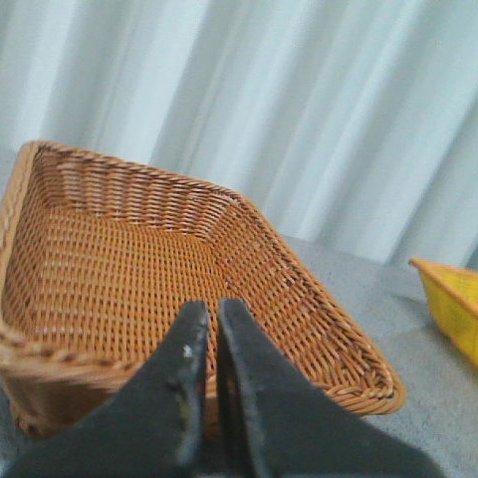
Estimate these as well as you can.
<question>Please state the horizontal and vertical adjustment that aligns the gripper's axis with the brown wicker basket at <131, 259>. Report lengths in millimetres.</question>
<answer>65 millimetres to the left / 111 millimetres down.</answer>
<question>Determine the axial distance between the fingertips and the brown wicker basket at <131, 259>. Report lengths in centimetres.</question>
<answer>29.1 centimetres.</answer>
